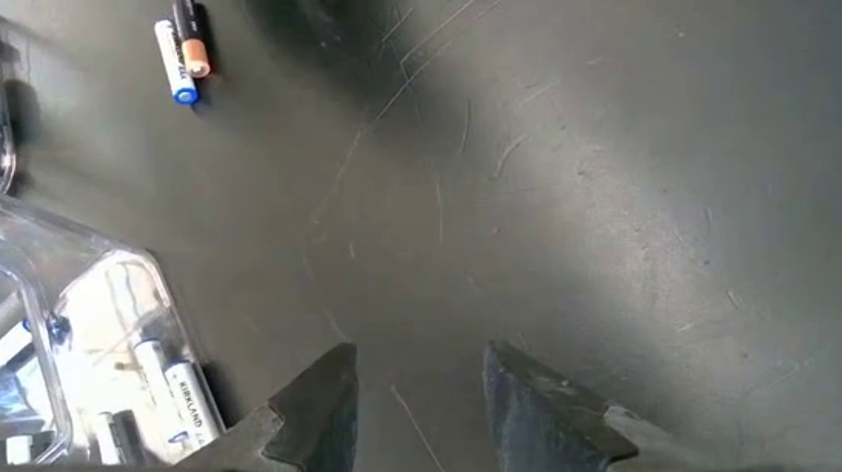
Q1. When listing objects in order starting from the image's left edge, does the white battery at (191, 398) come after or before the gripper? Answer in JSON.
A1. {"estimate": "before"}

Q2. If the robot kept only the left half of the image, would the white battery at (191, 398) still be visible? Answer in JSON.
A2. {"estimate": "yes"}

